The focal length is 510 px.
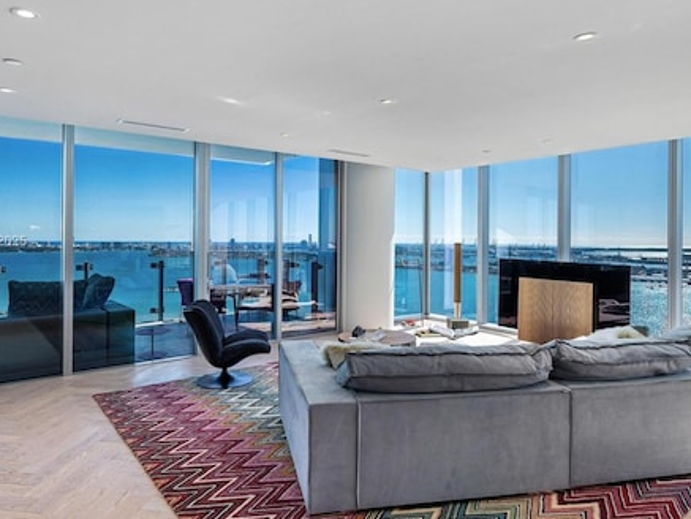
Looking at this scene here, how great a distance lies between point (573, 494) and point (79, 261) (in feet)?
15.4

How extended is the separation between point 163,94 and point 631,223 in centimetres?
532

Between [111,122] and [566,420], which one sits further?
[111,122]

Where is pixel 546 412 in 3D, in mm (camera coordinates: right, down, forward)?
(1025, 778, 2684)

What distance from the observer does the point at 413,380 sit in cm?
258

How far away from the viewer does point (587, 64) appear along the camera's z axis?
2961mm

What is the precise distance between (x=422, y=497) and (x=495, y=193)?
18.3ft

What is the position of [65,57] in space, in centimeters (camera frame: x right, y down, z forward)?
(-161, -116, 287)

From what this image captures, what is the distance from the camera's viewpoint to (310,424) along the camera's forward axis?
242 cm

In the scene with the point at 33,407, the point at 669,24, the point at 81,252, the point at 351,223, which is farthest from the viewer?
the point at 351,223

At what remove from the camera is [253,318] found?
21.4 ft

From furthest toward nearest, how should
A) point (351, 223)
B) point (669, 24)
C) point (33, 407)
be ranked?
point (351, 223) > point (33, 407) > point (669, 24)

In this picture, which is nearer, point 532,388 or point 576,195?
point 532,388

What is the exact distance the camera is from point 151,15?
2322mm

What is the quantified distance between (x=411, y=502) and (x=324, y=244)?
16.0ft

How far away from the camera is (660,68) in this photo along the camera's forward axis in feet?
9.98

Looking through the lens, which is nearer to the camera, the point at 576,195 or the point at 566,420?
the point at 566,420

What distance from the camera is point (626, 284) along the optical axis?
5.59 metres

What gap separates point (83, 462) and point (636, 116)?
4710mm

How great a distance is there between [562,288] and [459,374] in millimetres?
4084

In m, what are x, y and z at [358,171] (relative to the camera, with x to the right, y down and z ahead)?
(0.17, -1.25, 7.24)

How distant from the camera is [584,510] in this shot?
2.61 meters

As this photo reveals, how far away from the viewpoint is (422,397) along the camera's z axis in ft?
8.40
